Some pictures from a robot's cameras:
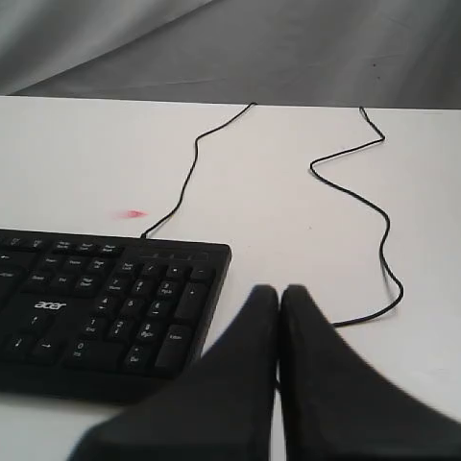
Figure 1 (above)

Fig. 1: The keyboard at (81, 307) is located 26 cm from the end effector's fingertips.
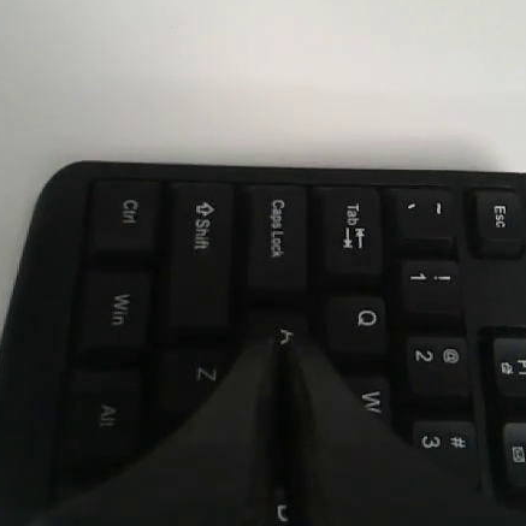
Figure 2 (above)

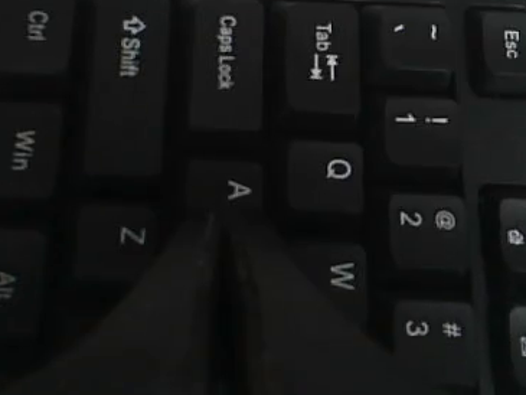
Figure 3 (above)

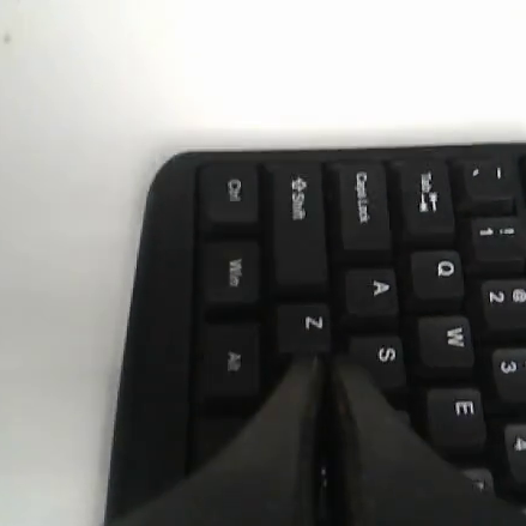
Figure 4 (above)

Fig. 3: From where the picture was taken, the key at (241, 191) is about 13 cm away.
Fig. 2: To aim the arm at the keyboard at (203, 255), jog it 2 cm to the left and 2 cm up.
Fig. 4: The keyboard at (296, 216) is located 7 cm from the end effector's fingertips.
